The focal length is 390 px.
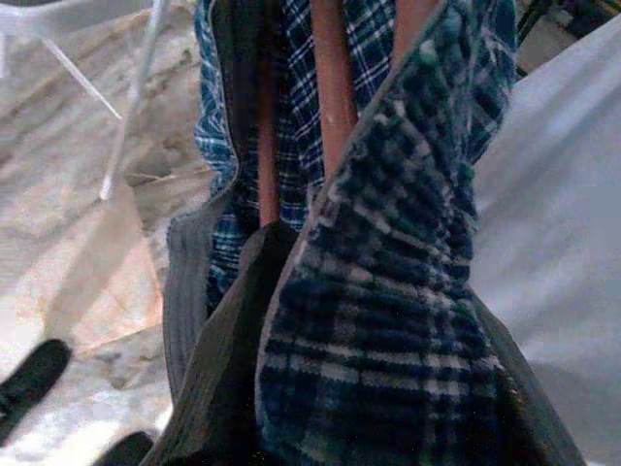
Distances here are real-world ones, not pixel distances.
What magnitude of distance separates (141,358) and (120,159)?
0.382 metres

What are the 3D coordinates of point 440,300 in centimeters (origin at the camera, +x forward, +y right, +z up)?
(6.1, 2.0, -1.1)

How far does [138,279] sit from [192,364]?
30.78 inches

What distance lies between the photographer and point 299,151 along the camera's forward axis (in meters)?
0.128

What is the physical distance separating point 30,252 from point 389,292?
896 millimetres

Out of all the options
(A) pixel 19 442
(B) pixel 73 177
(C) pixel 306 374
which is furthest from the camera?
(B) pixel 73 177

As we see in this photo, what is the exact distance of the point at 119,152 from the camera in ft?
2.471

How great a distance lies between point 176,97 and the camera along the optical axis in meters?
0.958

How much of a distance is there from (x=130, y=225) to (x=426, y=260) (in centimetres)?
84.8

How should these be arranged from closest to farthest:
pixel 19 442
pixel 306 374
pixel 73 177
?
pixel 306 374, pixel 19 442, pixel 73 177

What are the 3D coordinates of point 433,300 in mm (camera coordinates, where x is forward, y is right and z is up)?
(61, 19, -11)

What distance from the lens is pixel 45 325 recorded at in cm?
71.2

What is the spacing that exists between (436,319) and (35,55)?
46.83 inches

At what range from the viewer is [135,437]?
66.0 cm

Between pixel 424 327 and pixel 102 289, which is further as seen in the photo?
pixel 102 289

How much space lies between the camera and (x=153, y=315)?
746mm

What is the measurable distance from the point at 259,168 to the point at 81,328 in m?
0.743

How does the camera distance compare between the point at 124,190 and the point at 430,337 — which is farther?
the point at 124,190

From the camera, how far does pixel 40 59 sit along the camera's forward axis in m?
0.940

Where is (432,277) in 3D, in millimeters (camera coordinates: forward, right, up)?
(63, 19, -8)

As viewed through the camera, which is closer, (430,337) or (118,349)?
(430,337)

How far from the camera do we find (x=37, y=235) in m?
0.779

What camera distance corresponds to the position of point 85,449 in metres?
0.653
